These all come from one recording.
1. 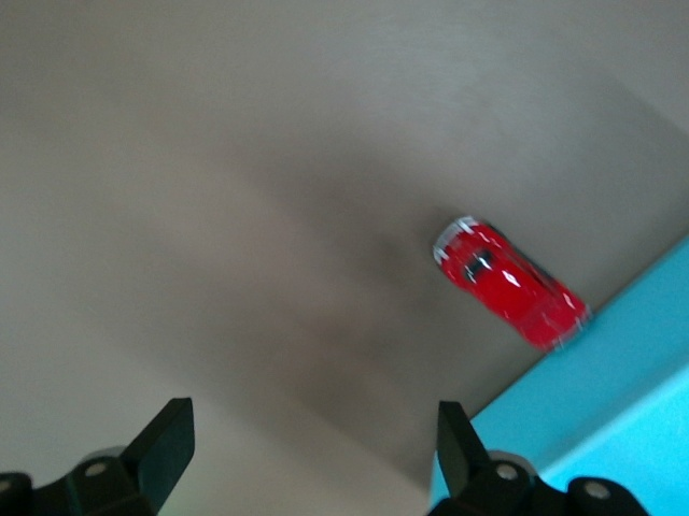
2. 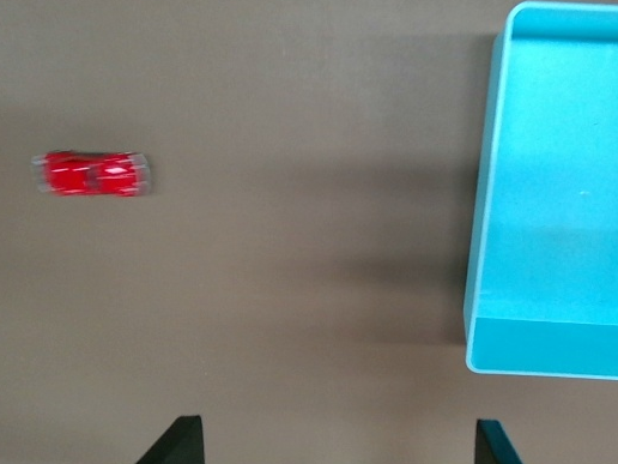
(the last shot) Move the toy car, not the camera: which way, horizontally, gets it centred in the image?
right

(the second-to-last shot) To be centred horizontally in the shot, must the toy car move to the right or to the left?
left

